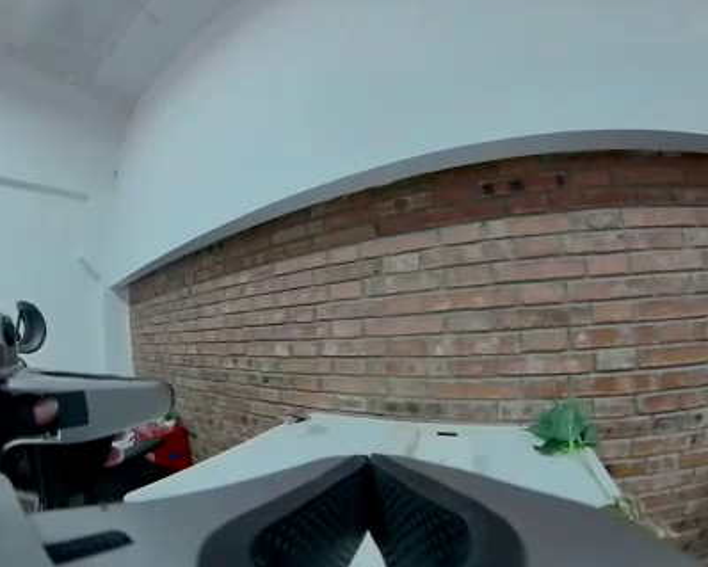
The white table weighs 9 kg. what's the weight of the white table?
The white table weighs 9 kg.
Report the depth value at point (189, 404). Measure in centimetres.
116.7
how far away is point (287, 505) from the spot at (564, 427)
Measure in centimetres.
54.4
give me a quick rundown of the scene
The camera looks over dark gripper jaws toward a white tabletop set against a brick wall, with a plain pale wall above the bricks. Green leaves sit at the right end of the table. On the left there's another grey device with a hand on it, and something red behind it.
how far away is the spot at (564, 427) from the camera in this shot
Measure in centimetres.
36.5
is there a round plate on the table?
No, there's no round plate on the table.
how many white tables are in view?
There is one white table.
